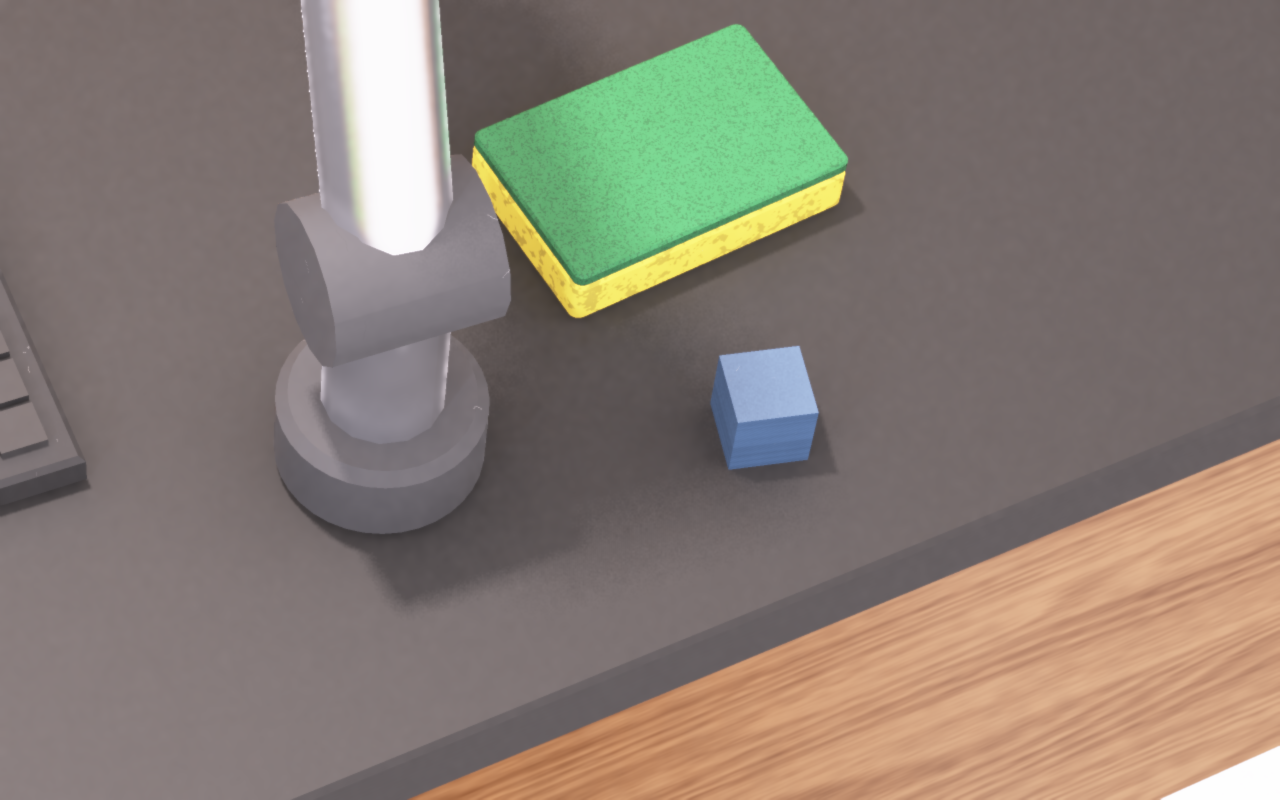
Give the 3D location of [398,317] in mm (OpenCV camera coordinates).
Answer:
(-74, -25, 1161)

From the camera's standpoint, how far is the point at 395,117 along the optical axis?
3.687 feet

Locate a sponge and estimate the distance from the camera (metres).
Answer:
[658,169], 1.317 metres

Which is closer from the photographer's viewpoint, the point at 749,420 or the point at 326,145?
the point at 326,145

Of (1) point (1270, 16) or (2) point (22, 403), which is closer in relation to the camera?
(2) point (22, 403)

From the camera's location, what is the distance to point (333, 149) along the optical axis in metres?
1.135

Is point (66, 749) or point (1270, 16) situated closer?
point (66, 749)

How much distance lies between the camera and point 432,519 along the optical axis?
4.092 ft

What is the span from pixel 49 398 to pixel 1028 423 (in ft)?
1.090

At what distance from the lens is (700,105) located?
52.56 inches

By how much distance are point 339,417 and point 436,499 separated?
4.3cm

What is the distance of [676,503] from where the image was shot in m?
1.267

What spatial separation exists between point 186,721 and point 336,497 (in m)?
0.089

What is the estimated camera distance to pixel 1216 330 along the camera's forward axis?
1.331 m

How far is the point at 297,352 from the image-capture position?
1247mm

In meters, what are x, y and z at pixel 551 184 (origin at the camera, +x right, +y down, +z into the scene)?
(-0.031, -0.074, 1.308)

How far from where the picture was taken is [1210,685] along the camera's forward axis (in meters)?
2.368
